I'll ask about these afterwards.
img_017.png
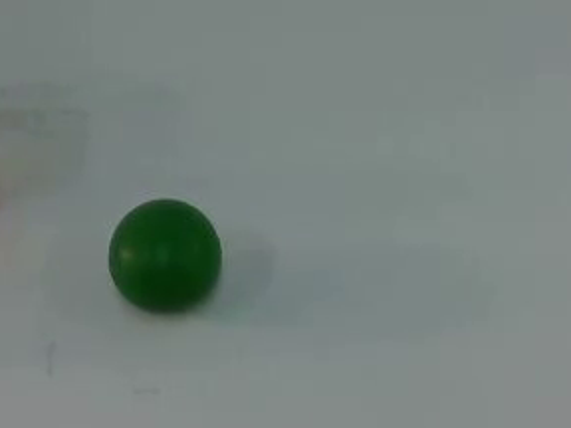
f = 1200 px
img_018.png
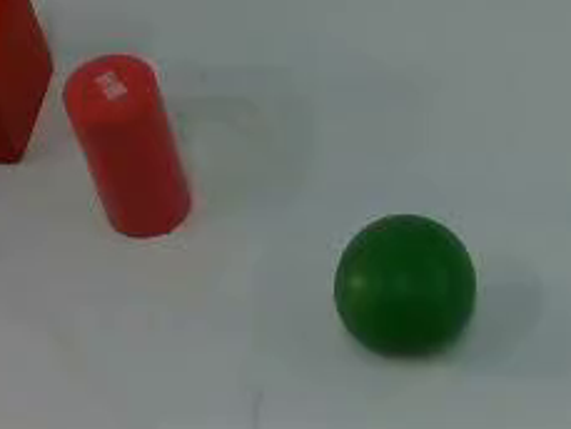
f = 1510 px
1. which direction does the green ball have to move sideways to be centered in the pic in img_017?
Right.
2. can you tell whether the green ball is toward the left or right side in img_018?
Right.
